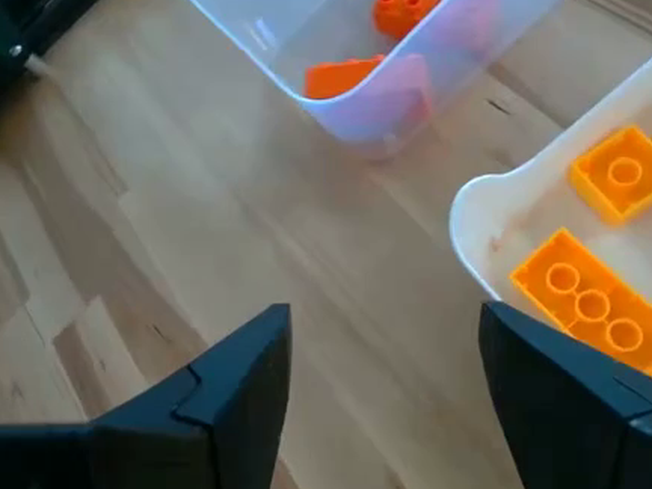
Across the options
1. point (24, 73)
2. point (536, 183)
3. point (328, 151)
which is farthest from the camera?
point (24, 73)

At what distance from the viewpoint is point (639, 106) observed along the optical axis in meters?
0.217

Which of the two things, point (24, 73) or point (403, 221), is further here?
point (24, 73)

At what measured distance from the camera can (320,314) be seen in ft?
0.892

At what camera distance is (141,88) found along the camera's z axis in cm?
37.0

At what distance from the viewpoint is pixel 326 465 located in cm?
24.9

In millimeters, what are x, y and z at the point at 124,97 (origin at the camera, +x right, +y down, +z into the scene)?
(-152, -111, 373)

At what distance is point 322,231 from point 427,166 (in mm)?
71

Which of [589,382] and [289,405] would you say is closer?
[589,382]

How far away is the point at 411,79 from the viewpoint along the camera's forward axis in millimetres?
230

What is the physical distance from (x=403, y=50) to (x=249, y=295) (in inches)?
6.32

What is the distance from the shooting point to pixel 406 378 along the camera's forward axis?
247 mm

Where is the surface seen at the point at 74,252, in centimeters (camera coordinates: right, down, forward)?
(-17.5, 0.6, 34.6)

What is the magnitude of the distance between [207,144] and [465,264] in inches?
8.72

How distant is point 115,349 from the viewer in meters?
0.312

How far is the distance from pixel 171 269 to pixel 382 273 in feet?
0.450

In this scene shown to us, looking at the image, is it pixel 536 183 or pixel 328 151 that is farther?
pixel 328 151

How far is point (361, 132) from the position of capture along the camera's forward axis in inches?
9.62

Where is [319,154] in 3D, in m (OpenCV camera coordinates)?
(-0.004, -0.055, 0.301)

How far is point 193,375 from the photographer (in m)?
0.073

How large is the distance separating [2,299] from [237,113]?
216mm

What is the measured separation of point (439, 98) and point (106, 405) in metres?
0.268

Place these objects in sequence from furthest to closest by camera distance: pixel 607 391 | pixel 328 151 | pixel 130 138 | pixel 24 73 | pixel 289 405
pixel 24 73, pixel 130 138, pixel 328 151, pixel 289 405, pixel 607 391
